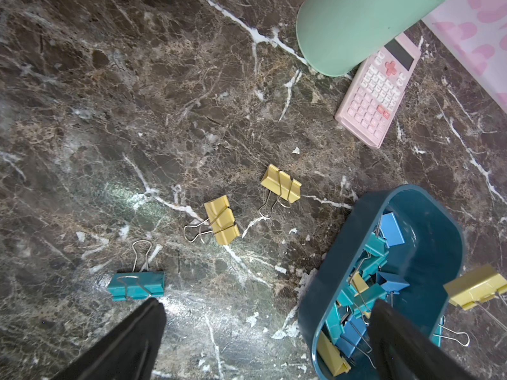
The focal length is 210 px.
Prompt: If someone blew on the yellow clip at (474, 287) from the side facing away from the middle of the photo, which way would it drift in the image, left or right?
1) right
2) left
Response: 2)

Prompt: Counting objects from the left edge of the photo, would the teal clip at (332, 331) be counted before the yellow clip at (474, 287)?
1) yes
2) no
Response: 1)

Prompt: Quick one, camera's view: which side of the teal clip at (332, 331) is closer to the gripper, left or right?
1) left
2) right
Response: 1)

